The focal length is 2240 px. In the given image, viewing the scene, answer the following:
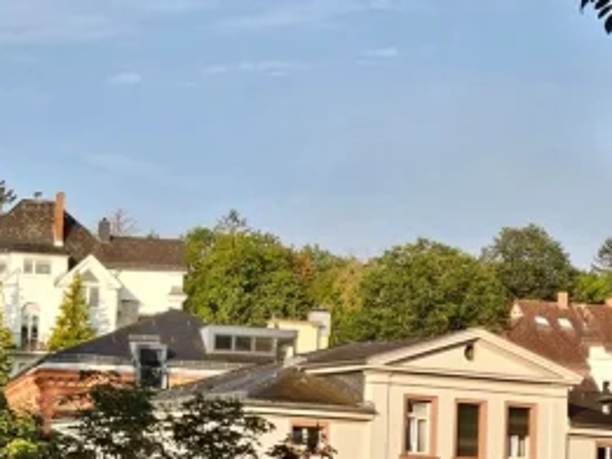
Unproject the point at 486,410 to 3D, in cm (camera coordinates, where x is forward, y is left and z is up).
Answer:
(5338, -432, -435)

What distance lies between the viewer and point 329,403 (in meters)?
51.8

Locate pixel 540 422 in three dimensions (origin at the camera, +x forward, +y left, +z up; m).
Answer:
(53.79, -5.66, -4.68)

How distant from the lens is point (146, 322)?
72862 mm

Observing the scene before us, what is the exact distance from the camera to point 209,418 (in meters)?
27.2

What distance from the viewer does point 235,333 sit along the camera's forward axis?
6739cm

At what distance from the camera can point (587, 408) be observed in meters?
58.4

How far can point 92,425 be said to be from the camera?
2685 centimetres

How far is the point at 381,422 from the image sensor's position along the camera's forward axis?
52.2 meters

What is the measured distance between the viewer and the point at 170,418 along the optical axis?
89.8 ft

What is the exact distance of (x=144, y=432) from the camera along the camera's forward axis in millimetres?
26784
